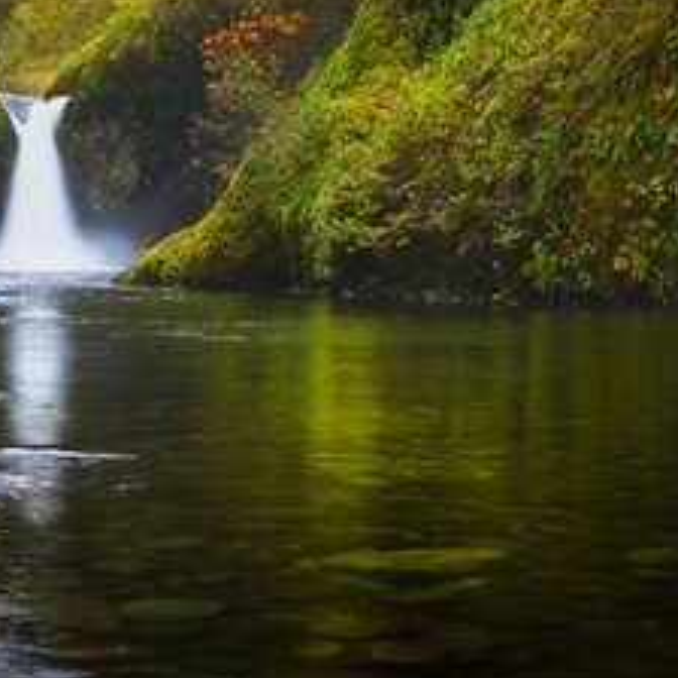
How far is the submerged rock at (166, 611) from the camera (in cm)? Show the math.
Edges: (122, 609), (222, 609)
Physical size ≈ 23.0 cm
Size in the image = 222 - 122 = 100 px
Focal length ≈ 1680 px
Distance from the camera = focal length * physical size / size in the image = 1680 * 23.0 / 100 = 386.4 cm
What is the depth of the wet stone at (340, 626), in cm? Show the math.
Edges: (307, 623), (383, 628)
Physical size ≈ 16.7 cm
Size in the image = sqrt((383 - 307)^2 + (628 - 623)^2) = 76 px
Distance from the camera = focal length * physical size / size in the image = 1680 * 16.7 / 76 = 369.2 cm
